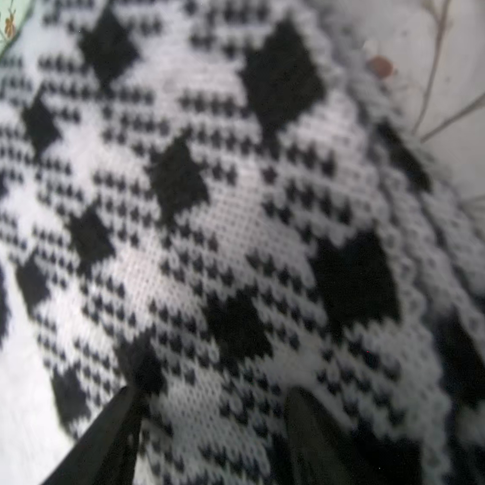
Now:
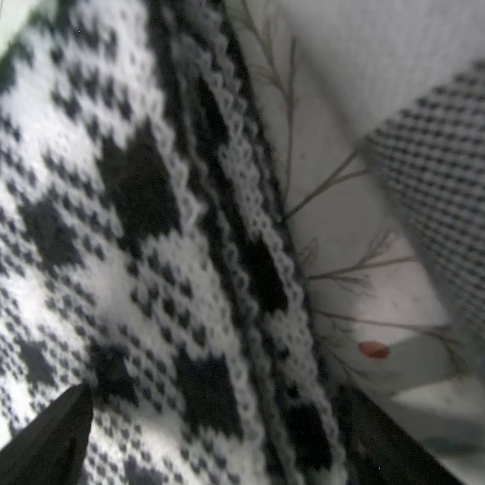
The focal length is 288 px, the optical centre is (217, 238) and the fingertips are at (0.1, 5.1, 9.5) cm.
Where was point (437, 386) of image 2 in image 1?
out of view
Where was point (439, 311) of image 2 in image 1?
out of view
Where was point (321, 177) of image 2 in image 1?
[466, 99]
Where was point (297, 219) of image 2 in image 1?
[431, 144]
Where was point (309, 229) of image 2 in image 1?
[444, 155]
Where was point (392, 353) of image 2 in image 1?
out of view
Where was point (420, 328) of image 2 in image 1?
out of view
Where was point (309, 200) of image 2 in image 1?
[448, 124]
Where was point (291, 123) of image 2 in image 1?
[439, 47]
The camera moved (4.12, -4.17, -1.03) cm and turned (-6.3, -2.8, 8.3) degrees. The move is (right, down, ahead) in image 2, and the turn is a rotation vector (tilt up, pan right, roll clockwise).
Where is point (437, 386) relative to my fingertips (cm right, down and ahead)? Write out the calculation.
Match in image 1: out of view, so can't triangulate
Depth ≈ 8.4 cm
Right of the camera ≈ 6.4 cm
Down from the camera ≈ 4.0 cm
From the fingertips = (right, down, depth) − fingertips = (6.4, 4.0, 8.4) − (0.1, 5.1, 9.5) = (6.3, -1.1, -1.1) cm
Is that point where the fingertips would close? no
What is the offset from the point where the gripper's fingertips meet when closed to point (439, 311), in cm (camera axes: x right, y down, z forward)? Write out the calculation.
Match in image 1: out of view, so can't triangulate
Depth ≈ 7.9 cm
Right of the camera = (x − centre x) × depth / focal length = (439 − 217) × 7.9 / 288 = 6.1 cm
Down from the camera = (y − centre y) × depth / focal length = (311 − 238) × 7.9 / 288 = 2.0 cm
From the fingertips = (right, down, depth) − fingertips = (6.1, 2.0, 7.9) − (0.1, 5.1, 9.5) = (6.0, -3.1, -1.6) cm
Is that point where the fingertips would close? no
